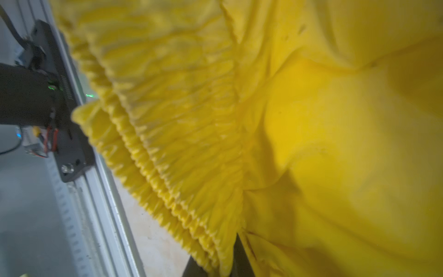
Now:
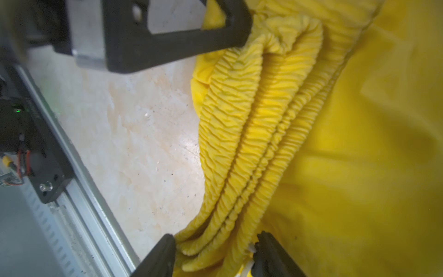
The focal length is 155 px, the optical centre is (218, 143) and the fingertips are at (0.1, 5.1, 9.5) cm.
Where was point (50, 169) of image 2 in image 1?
[74, 153]
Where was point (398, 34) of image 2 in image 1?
out of view
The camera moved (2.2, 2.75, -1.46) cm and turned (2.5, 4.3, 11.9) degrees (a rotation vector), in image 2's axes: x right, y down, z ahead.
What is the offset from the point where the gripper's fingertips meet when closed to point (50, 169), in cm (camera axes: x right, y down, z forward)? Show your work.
In image 1: (74, 153)
Lens distortion: small
Corrected for the turn = (74, 153) rotated by (-2.5, -4.3, -11.9) degrees = (56, 194)
Disparity in y = 194 - 169 = 25 px
Pixels from centre = 194 - 143 = 51 px
Depth = (focal length * move down - pixels from centre * move ahead) / disparity = (155 * 2.75 - 51 * (-1.46)) / 25 = (426.25 - (-74.46)) / 25 = 500.71 / 25 = 20.0 cm
Right of the camera ~ -21.7 cm
Down from the camera ~ 3.1 cm
Offset = (right, down, depth) - fingertips = (-21.7, 3.1, 20.0) - (0.1, 5.1, 9.5) = (-21.8, -2.0, 10.5) cm
Would closing now pinch that exact spot? no
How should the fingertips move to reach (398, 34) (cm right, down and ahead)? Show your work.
In image 1: out of view, so can't triangulate
Estimated depth ~ 8.1 cm
Right of the camera ~ 9.4 cm
Down from the camera ~ -5.3 cm
Offset = (right, down, depth) - fingertips = (9.4, -5.3, 8.1) - (0.1, 5.1, 9.5) = (9.3, -10.4, -1.4) cm
Would closing now pinch that exact spot? no
